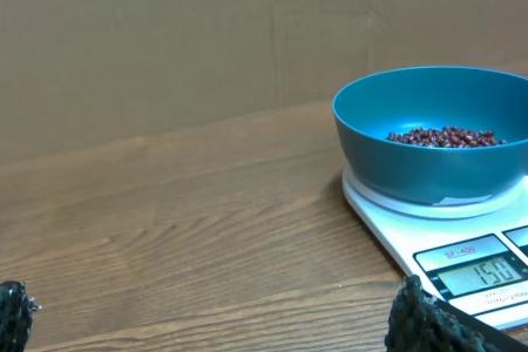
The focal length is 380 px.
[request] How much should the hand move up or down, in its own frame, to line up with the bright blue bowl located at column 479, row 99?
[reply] down: 2.6 cm
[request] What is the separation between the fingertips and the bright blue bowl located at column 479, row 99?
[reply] 37.6 cm
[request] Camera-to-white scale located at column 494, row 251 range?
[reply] 27.6 cm
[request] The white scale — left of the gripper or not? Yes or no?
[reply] no
